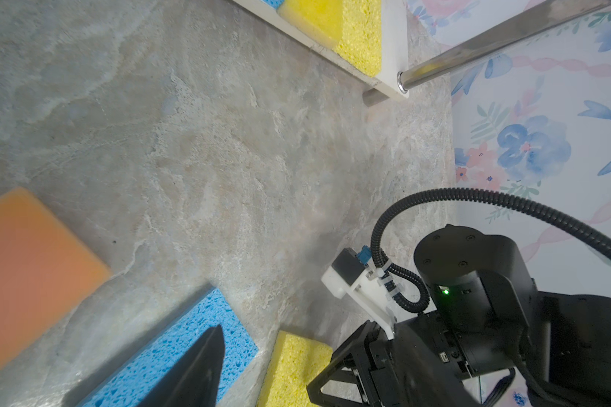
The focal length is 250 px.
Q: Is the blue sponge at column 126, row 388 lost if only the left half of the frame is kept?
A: no
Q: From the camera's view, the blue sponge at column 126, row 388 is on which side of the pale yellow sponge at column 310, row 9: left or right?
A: left
